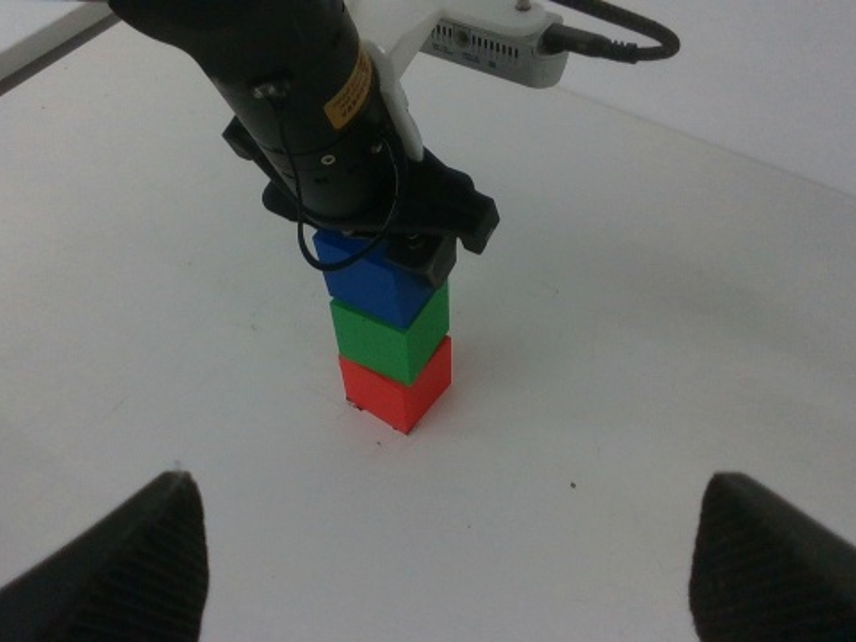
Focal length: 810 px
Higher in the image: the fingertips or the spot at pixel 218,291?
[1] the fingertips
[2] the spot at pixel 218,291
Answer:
2
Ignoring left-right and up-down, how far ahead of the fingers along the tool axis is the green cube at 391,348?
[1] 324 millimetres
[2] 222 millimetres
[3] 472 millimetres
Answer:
1
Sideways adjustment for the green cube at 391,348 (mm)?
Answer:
Left 16 millimetres
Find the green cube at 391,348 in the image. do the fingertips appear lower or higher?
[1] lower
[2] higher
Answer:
1
